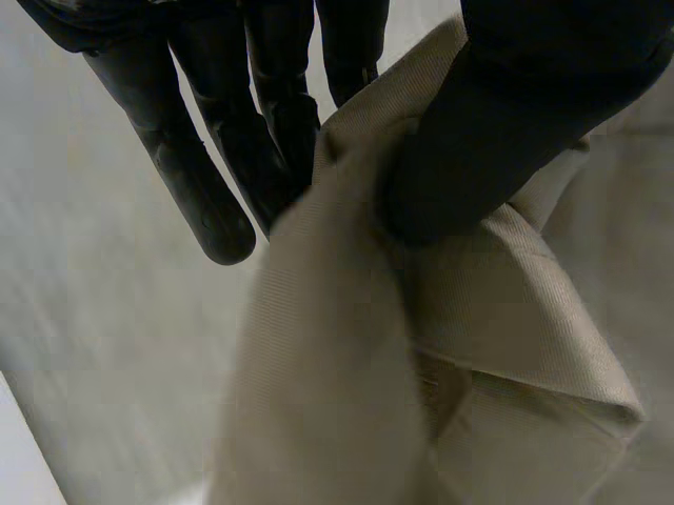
How far is the point at (192, 255) from me, looking through this camera (centimetres)? A rough figure will do. Just the number.
45
I'd like the distance from the camera to the point at (237, 279). Use centimetres. A rough figure will do. Just the number.
47
Not the pixel distance, the real one: how far is the point at (237, 279) from the point at (172, 226) (centimetres)? A rough figure will do. Just the number.
9
Quick one: depth of the point at (187, 244) (centimetres)? A rough figure will do. Just the number.
45
